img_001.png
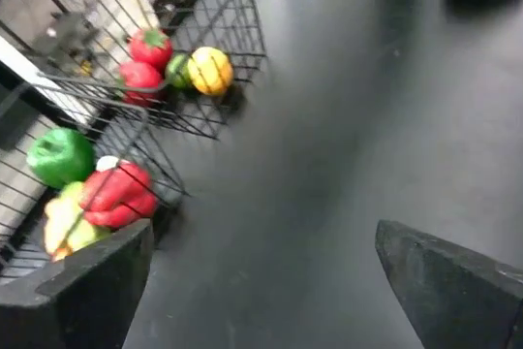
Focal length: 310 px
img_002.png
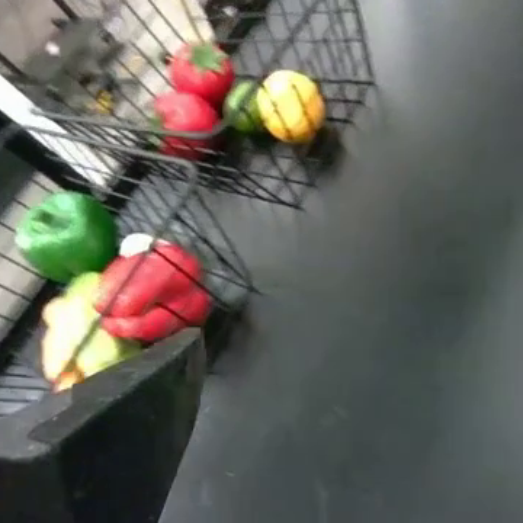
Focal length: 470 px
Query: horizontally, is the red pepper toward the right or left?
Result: left
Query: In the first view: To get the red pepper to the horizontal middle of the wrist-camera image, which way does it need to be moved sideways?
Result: right
